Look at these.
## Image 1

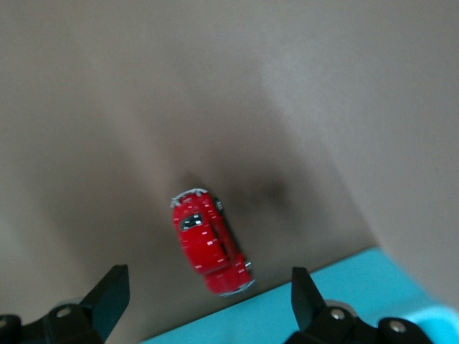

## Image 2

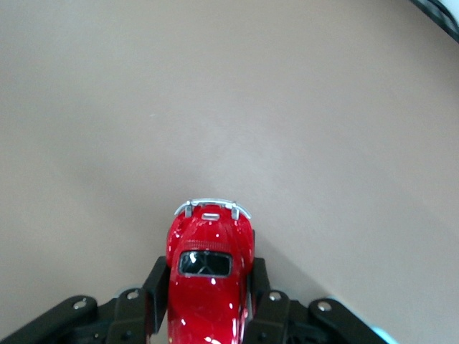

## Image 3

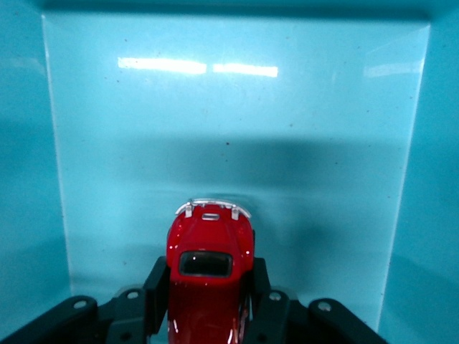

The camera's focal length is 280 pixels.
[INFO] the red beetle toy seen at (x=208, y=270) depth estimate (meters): 0.13
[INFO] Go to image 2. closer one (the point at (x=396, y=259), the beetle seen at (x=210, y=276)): beetle seen at (x=210, y=276)
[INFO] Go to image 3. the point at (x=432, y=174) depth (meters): 0.15
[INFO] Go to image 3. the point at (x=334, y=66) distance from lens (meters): 0.15
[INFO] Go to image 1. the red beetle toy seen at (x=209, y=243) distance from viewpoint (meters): 0.24
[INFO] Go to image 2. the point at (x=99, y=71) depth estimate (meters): 0.33
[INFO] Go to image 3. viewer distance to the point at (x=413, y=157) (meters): 0.16
